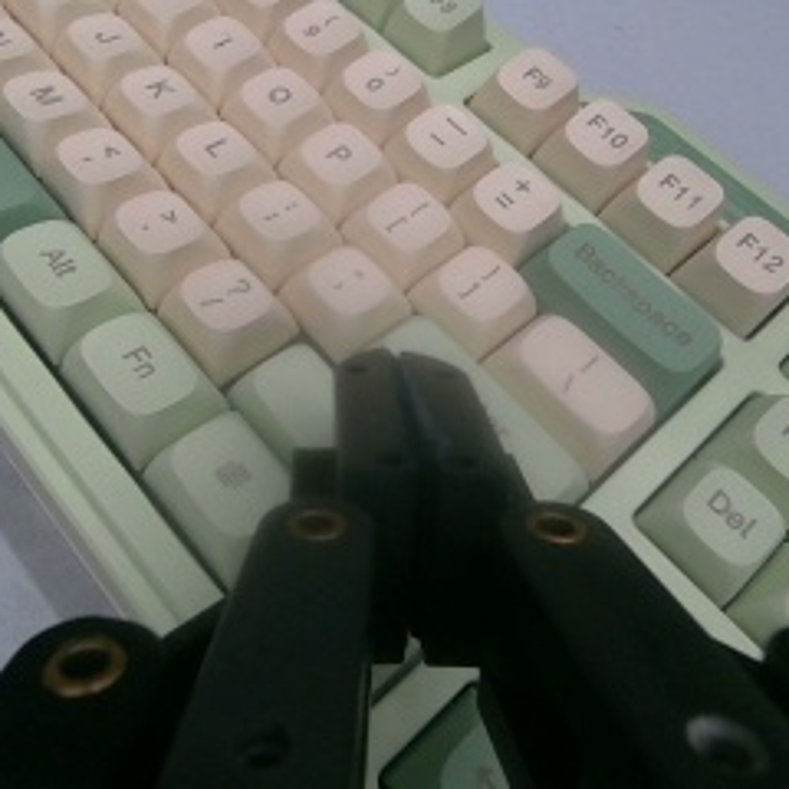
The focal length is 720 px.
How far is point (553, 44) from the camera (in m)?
0.226
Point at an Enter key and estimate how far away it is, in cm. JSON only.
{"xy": [599, 287], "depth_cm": 12.7}
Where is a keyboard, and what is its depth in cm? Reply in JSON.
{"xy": [182, 195], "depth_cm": 13.4}
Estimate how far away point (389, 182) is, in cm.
13.8
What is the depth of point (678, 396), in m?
0.125
